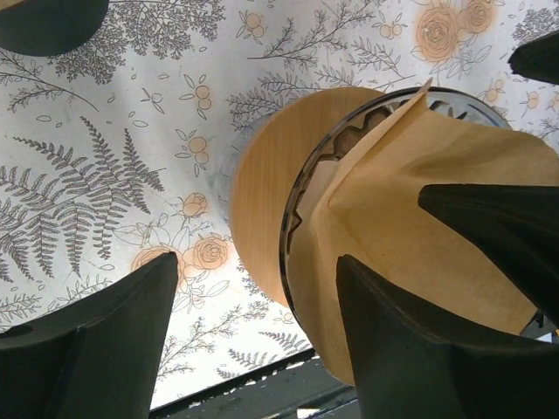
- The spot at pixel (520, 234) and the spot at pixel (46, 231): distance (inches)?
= 10.5
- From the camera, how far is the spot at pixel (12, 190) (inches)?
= 9.3
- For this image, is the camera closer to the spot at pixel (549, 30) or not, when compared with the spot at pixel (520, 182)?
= no
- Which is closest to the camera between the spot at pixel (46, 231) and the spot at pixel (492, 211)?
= spot at pixel (492, 211)
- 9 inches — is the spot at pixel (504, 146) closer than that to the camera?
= yes
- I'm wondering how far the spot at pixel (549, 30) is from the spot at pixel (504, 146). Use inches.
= 11.7
